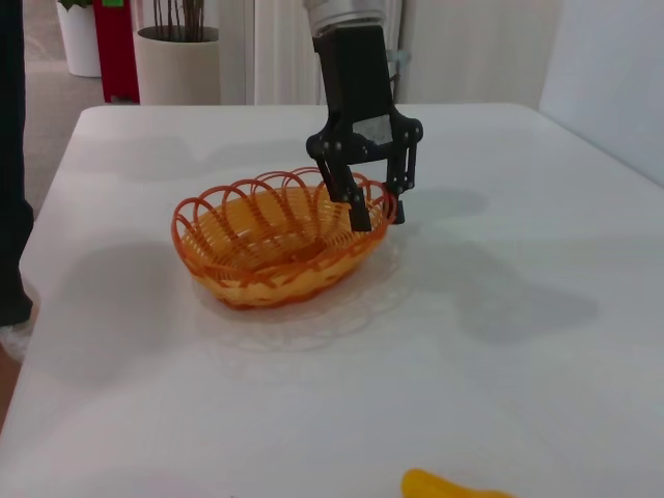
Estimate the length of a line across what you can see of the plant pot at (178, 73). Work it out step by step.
Actual size ~ 28.6 cm
Edges: (137, 65), (218, 65)
Apparent size = 218 - 137 = 81 px
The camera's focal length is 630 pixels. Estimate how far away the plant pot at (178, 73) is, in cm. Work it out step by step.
Depth = focal length * actual size / apparent size = 630 * 28.6 / 81 = 222.4 cm
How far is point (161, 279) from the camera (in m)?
0.449
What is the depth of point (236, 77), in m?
2.281
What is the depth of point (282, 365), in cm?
37.4
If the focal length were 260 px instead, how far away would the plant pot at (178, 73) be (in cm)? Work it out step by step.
Depth = focal length * actual size / apparent size = 260 * 28.6 / 81 = 91.8 cm
